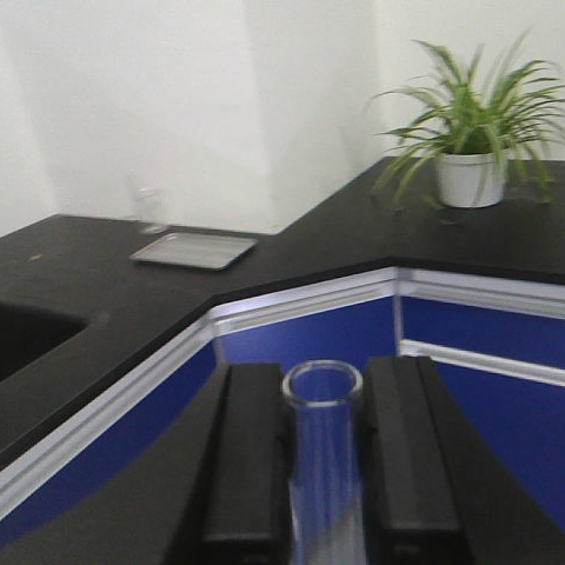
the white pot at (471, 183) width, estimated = 14.0cm
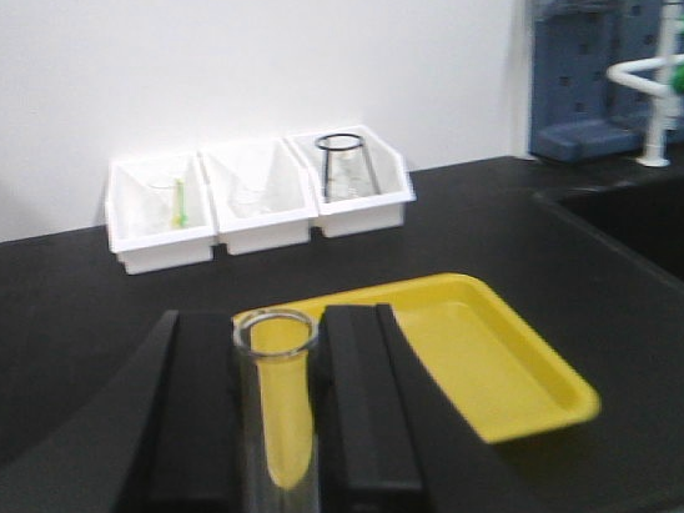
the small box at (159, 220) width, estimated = 14.9cm
